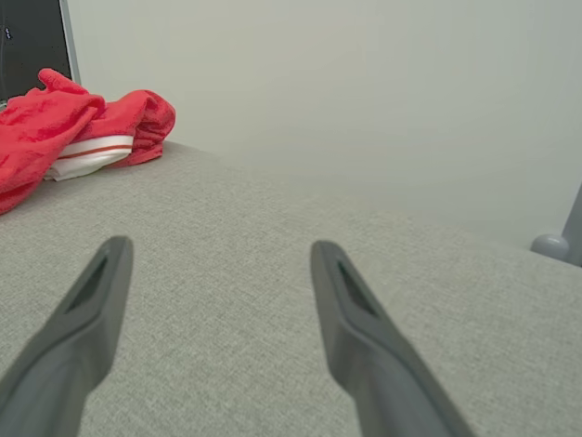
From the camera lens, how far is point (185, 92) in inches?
33.81

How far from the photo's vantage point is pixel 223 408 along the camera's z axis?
199 millimetres

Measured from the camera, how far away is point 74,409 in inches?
2.64

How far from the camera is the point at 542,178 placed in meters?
0.590

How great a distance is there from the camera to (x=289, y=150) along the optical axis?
0.777 m

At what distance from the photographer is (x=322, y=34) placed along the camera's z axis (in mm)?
670

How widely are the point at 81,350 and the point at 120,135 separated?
1.254ft

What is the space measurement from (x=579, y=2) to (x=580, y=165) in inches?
6.95

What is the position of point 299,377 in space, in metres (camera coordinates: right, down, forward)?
(0.004, 0.076, 0.219)

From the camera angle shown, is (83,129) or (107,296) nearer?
(107,296)

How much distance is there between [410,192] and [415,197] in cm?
1.0

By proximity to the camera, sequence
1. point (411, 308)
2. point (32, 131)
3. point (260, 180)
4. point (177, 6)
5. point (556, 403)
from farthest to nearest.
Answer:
1. point (177, 6)
2. point (260, 180)
3. point (32, 131)
4. point (411, 308)
5. point (556, 403)

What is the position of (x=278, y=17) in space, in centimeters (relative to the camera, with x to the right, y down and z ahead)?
(-2.0, -30.6, 69.8)

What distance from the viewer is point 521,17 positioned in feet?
1.767

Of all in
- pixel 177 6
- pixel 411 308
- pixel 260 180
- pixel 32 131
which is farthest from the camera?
pixel 177 6

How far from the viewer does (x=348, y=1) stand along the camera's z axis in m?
0.632

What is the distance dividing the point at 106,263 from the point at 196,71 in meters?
0.796

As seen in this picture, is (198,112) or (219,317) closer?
(219,317)

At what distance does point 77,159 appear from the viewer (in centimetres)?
40.6

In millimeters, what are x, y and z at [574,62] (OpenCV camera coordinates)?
(303, -168, 530)

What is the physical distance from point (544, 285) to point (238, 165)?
288mm

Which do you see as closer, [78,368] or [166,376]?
[78,368]

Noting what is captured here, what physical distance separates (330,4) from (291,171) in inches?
10.47
